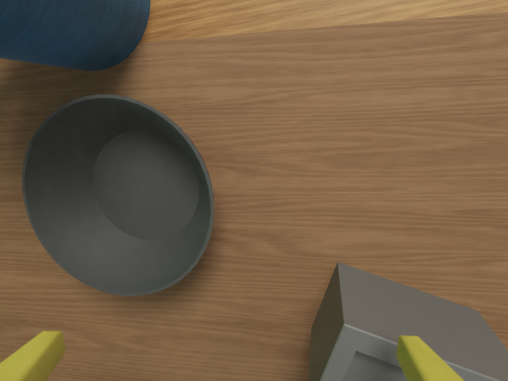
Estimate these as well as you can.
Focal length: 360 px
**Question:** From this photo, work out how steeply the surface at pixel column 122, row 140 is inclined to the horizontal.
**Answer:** 0°

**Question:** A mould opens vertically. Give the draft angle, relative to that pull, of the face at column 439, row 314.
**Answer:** 0°

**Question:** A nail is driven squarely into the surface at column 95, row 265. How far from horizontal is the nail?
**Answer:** 25°

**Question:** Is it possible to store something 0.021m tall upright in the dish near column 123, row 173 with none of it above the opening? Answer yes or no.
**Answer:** Yes

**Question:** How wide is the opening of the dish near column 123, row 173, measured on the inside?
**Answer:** 0.093m

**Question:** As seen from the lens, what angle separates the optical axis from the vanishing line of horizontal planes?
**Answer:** 73°

